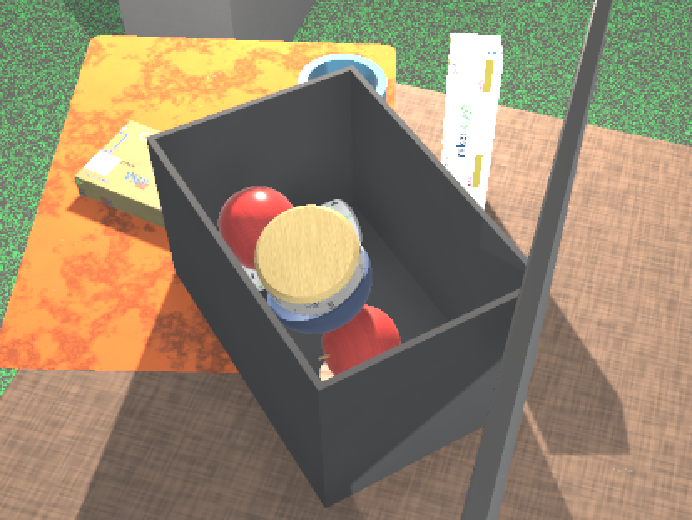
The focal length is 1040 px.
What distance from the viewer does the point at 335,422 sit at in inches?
29.91

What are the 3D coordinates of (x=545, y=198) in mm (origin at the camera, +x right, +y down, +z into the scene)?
(81, -25, 416)

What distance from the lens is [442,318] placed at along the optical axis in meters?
0.974

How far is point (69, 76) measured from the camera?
259.9 centimetres

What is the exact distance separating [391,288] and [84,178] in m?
0.333

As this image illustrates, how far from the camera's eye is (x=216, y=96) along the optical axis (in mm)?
1197

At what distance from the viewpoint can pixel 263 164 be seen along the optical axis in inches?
38.50

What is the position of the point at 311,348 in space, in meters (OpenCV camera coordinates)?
(-0.031, 0.082, 0.953)

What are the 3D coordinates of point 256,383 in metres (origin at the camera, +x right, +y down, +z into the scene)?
(-0.076, 0.106, 0.892)

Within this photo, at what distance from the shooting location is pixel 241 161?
3.154 feet

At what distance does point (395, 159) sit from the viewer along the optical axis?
0.941 metres

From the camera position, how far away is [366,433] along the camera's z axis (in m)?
0.797

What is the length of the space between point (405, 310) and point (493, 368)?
16.7 cm

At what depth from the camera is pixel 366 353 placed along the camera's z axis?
33.50 inches
